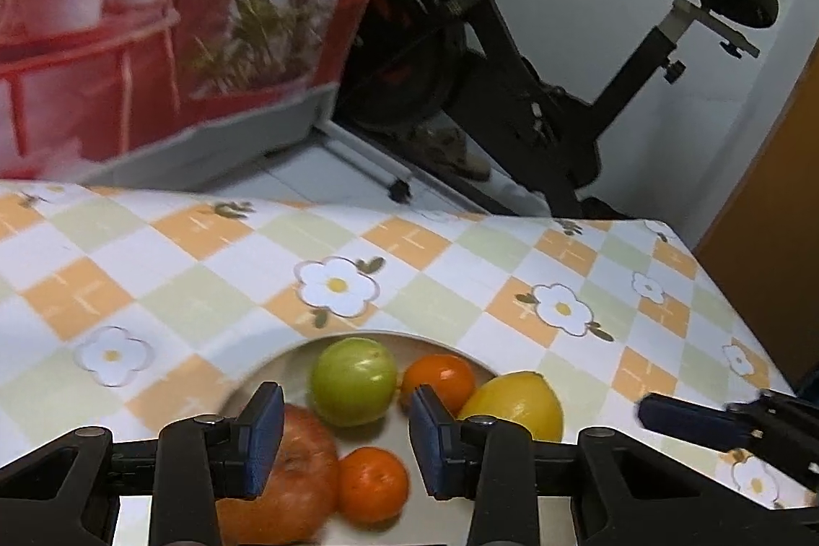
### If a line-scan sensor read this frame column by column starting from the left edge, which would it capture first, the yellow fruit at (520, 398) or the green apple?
The green apple.

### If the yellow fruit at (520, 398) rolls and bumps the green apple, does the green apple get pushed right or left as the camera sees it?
Left.

